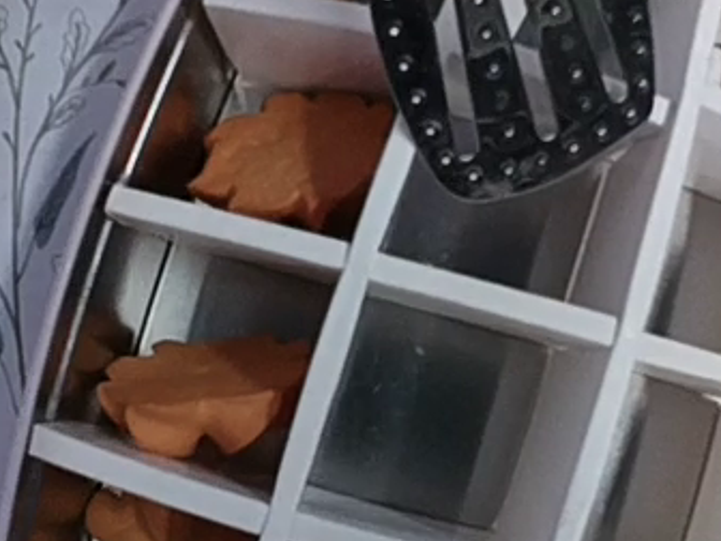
Prompt: Find the distance between the surface at (183, 5) and the surface at (101, 357). I need it in m.
Response: 0.064

Prompt: From this vantage point, how far off is the surface at (438, 28) (m)?
Response: 0.109

Prompt: Which object lies further away from the lens, the surface at (385, 5) or the surface at (101, 357)?
Response: surface at (101, 357)

